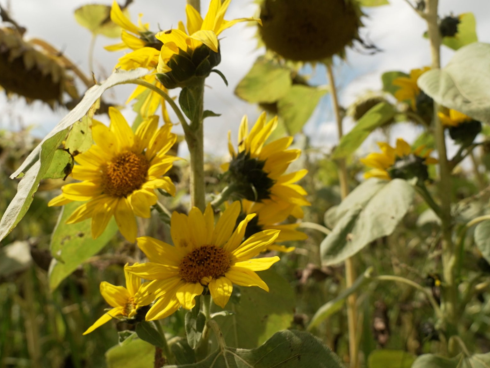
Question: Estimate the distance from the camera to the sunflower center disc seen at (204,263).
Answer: About 14 inches.

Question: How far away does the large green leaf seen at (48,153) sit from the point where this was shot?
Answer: The large green leaf seen at (48,153) sits about 12 inches away.

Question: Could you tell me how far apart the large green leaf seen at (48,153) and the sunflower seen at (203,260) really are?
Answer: roughly 5 inches

